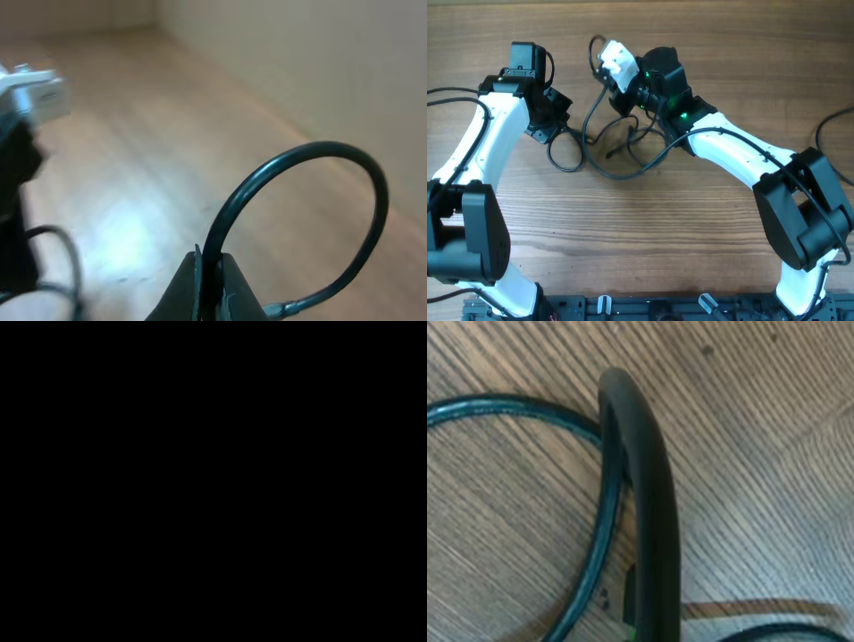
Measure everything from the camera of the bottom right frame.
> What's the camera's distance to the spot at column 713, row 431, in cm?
17.3 centimeters, roughly.
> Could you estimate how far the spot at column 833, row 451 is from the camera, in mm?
187 millimeters or so.
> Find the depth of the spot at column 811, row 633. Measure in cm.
About 21.7 centimeters from the camera.
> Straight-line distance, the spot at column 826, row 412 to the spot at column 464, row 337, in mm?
Roughly 112 millimeters.
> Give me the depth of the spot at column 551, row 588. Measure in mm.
It's 181 millimeters away.
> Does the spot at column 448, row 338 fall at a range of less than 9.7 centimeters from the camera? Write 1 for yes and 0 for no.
0
